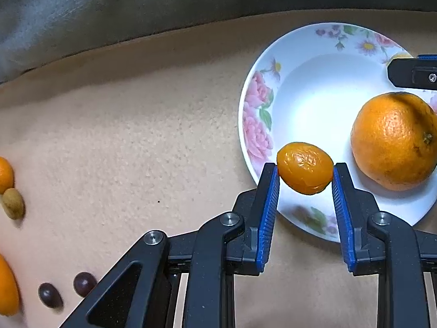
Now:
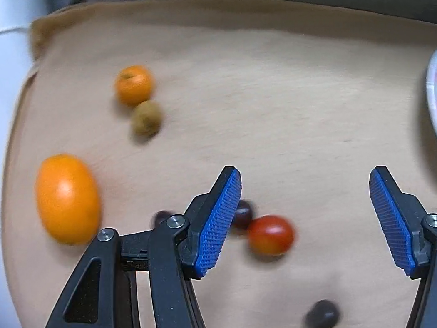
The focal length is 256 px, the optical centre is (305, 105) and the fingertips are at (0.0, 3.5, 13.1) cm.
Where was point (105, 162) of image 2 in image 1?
[5, 245]
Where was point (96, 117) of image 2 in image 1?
out of view
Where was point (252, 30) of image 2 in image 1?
[64, 94]
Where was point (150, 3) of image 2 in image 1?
[1, 88]
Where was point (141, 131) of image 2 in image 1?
[12, 216]
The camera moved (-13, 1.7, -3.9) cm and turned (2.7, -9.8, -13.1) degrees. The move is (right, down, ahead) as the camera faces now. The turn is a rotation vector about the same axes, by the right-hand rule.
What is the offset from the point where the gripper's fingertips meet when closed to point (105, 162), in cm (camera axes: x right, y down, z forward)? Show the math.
Match in image 1: (5, 245)
Lens distortion: too large to triangulate
Estimated depth ~ 15.2 cm
Right of the camera ~ -15.7 cm
Down from the camera ~ 4.5 cm
Offset = (right, down, depth) - fingertips = (-15.7, 4.5, 15.2) - (0.0, 3.5, 13.1) = (-15.7, 1.0, 2.1) cm
Between the fingers? no
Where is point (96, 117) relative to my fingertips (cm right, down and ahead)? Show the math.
Match in image 1: out of view, so can't triangulate
Estimated depth ~ 16.3 cm
Right of the camera ~ -17.7 cm
Down from the camera ~ 1.0 cm
Offset = (right, down, depth) - fingertips = (-17.7, 1.0, 16.3) - (0.0, 3.5, 13.1) = (-17.7, -2.5, 3.2) cm
Between the fingers? no
